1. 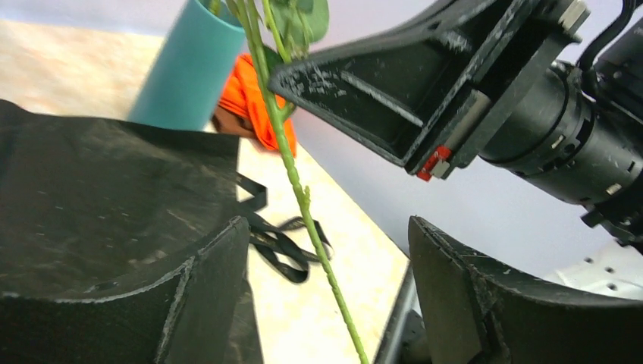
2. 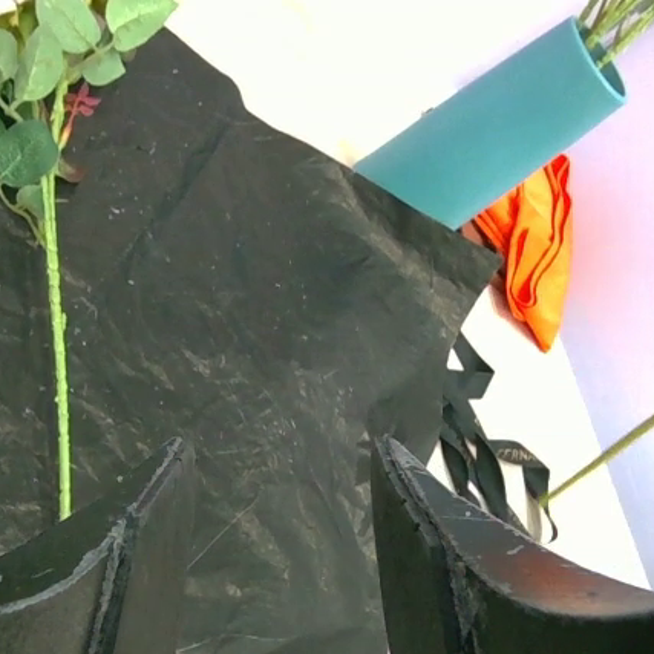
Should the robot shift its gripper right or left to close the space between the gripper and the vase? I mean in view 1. left
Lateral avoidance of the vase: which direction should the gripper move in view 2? left
